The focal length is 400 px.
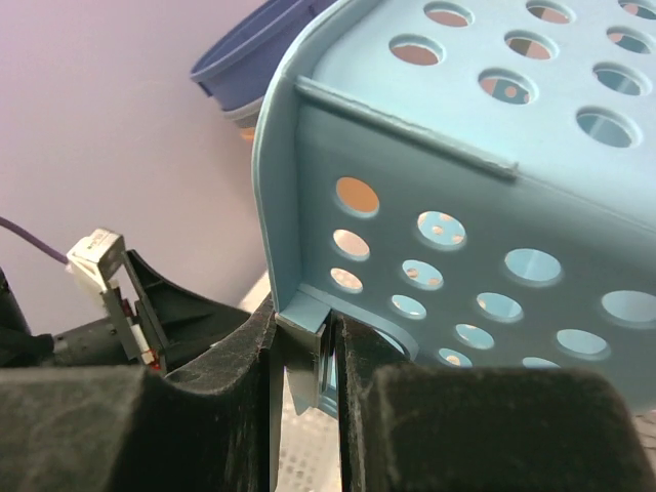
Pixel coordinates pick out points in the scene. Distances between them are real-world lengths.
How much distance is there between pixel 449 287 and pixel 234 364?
0.161ft

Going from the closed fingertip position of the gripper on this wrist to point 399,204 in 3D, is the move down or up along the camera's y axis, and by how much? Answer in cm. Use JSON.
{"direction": "up", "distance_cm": 2.8}

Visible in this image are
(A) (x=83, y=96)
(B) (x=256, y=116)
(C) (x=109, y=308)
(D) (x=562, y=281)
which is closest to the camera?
(D) (x=562, y=281)

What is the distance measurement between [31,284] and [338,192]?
65.0cm

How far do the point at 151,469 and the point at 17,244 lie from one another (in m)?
0.660

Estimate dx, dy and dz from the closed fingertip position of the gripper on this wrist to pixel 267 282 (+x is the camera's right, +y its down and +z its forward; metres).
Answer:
(-0.111, 0.041, 0.582)

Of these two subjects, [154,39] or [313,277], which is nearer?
[313,277]

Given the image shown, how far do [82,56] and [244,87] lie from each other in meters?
0.273

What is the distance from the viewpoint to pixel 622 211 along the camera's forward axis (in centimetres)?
6.1

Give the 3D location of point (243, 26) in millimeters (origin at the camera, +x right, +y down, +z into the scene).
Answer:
(-132, -334, 597)

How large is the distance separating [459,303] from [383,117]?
0.154ft

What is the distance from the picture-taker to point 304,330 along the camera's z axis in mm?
112

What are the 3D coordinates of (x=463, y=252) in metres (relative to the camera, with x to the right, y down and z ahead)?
(0.026, 0.001, 0.080)

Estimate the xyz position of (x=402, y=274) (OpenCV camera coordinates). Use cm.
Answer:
(1.7, 0.6, 9.4)

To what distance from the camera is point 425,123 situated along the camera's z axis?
6.6 cm

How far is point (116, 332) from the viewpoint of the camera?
1.055 ft

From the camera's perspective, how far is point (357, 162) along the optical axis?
0.250 feet

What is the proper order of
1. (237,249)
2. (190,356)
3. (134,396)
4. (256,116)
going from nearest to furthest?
(134,396) → (190,356) → (256,116) → (237,249)

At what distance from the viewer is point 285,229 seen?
9.6 cm

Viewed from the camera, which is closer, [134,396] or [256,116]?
[134,396]

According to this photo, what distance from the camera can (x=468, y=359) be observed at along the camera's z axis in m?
0.107

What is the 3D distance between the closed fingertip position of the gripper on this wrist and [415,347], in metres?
0.048

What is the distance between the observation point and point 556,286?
0.075 metres

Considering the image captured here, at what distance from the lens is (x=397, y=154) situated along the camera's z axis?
2.77 inches

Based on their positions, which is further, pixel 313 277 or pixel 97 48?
pixel 97 48

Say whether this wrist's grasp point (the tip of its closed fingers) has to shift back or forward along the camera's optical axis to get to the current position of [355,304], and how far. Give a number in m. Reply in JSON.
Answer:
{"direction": "back", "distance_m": 0.036}

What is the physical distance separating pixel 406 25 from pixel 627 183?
53 millimetres
